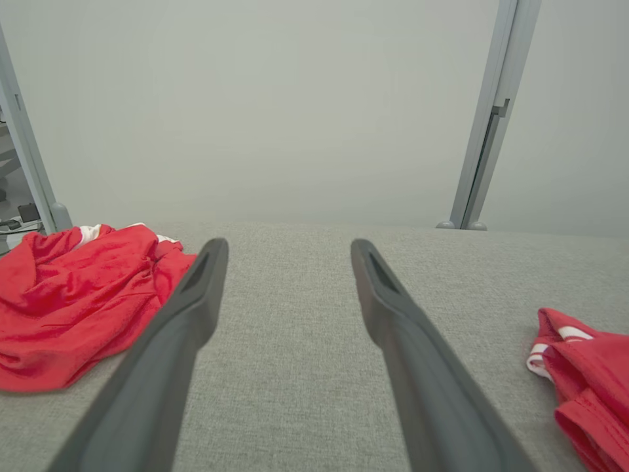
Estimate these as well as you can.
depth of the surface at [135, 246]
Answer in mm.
approximately 303mm
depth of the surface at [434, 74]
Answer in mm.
approximately 595mm
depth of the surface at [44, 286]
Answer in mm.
approximately 246mm
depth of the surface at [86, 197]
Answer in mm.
approximately 782mm
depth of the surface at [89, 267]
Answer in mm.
approximately 270mm
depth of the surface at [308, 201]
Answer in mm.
approximately 742mm
